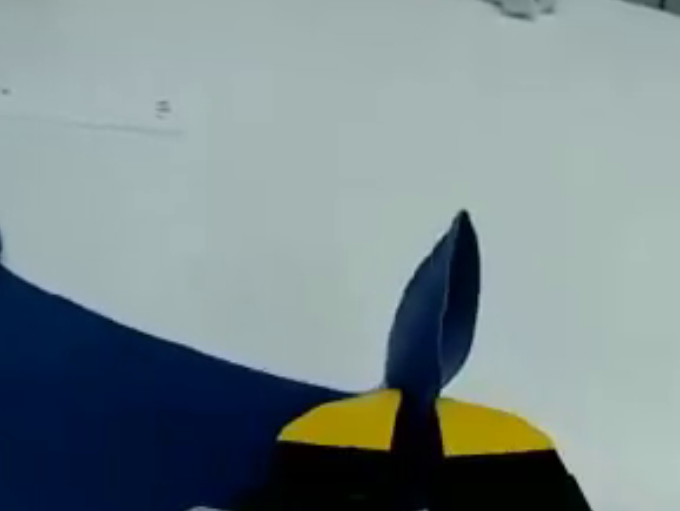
The range from the camera to the point at [365, 85] is 45.2 cm.
From the camera's viewpoint, the closer of the blue sleeve at pixel [154, 392] and the point at [201, 208] is the blue sleeve at pixel [154, 392].
The point at [340, 182] appears at a camera distance of 35.7 cm.
The point at [222, 486] and the blue sleeve at pixel [154, 392] are 6.0 cm apart.
Measured in 3D, the distance from the point at [572, 156] to the point at [85, 465] is 42.3 cm.
The distance from the camera to the point at [85, 465] is 20.5 cm.
In this image, the depth of the point at [457, 52] is roughly 51.7 cm.
The z-distance from the camera to the point at [572, 156] is 39.5 cm.
